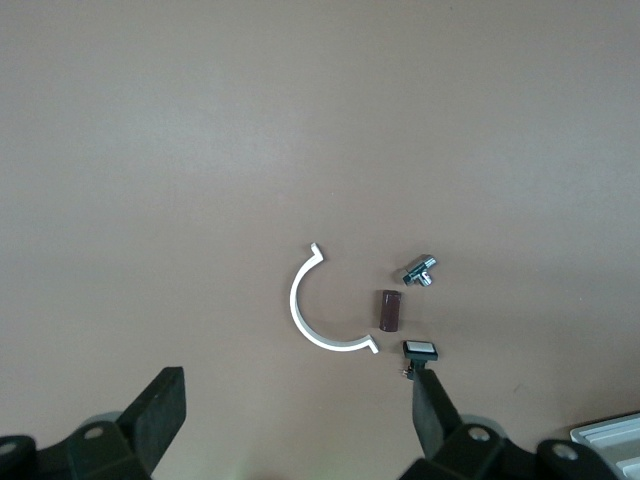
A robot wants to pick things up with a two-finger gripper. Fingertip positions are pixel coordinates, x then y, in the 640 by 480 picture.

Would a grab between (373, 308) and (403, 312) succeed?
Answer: Yes

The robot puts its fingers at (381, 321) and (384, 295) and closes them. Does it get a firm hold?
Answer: No

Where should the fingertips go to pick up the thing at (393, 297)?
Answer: [[374, 307], [403, 309]]

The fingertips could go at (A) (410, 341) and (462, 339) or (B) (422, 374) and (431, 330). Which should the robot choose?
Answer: B

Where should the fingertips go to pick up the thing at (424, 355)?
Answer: [[416, 369], [419, 336]]

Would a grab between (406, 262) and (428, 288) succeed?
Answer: Yes

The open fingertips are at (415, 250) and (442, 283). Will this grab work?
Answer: Yes

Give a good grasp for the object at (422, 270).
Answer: [[410, 258], [430, 288]]

